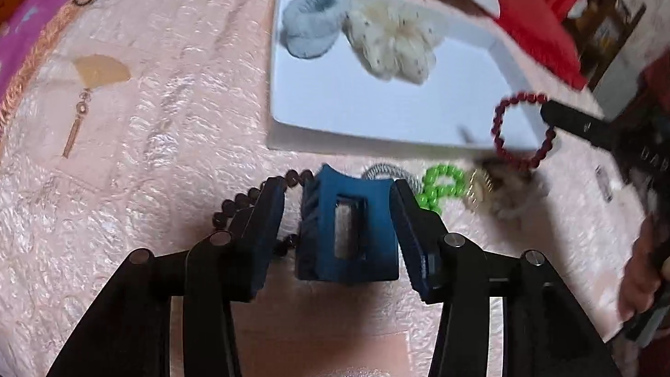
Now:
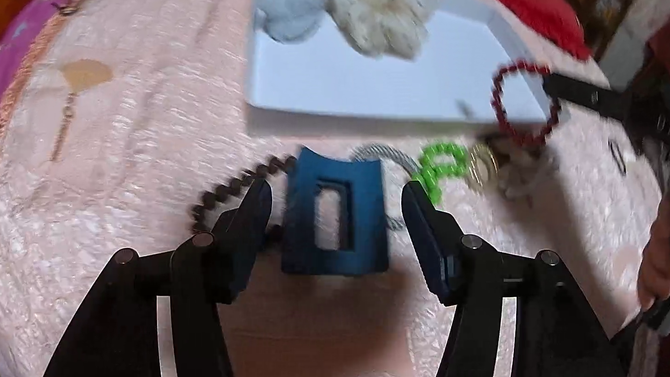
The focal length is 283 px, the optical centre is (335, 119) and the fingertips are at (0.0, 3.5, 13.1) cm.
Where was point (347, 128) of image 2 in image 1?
[359, 146]
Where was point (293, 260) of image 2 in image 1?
[309, 268]
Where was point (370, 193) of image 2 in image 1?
[382, 209]
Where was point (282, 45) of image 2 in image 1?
[300, 61]
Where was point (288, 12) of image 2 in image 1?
[309, 30]
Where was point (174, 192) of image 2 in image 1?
[194, 198]
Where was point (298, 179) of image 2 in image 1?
[320, 195]
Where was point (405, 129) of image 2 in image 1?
[411, 151]
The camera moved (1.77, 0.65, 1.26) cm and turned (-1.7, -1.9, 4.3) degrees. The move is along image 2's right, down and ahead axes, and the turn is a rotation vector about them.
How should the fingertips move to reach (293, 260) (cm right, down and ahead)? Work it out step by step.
In image 1: (309, 268)
Lens distortion: too large to triangulate
Estimated depth: about 11.2 cm
Right of the camera: about -1.8 cm
Down from the camera: about 6.2 cm
Offset = (right, down, depth) - fingertips = (-1.8, 6.2, 11.2) - (0.0, 3.5, 13.1) = (-1.8, 2.7, -1.9) cm
Between the fingers? no
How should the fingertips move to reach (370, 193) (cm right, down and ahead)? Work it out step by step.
In image 1: (382, 209)
Lens distortion: small
Without the rotation = (382, 209) rotated by (1.7, 1.9, -4.3) degrees = (398, 196)
Parallax in x = 398 - 370 = 28 px
Pixels from centre = 398 - 335 = 63 px
Depth = (focal length * move right - pixels from centre * move ahead) / parallax = (283 * 1.77 - 63 * 1.26) / 28 = (500.91 - 79.38) / 28 = 421.53 / 28 = 15.1 cm
Right of the camera = (x - centre x) * depth / focal length = (370 - 335) * 15.1 / 283 = 1.9 cm
Down from the camera = (y - centre y) * depth / focal length = (193 - 119) * 15.1 / 283 = 3.9 cm
Offset = (right, down, depth) - fingertips = (1.9, 3.9, 15.1) - (0.0, 3.5, 13.1) = (1.9, 0.4, 2.0) cm
Between the fingers? no
